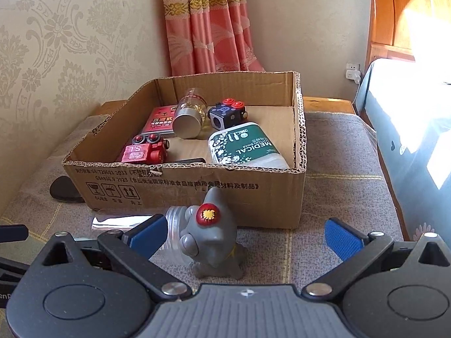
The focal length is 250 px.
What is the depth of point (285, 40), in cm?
128.1
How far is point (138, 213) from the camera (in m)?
0.25
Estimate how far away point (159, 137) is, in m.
0.29
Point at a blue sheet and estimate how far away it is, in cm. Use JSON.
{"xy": [448, 142], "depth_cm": 50.9}
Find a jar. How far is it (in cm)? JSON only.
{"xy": [190, 114], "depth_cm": 31.8}
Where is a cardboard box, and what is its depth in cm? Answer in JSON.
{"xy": [263, 197], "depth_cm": 20.2}
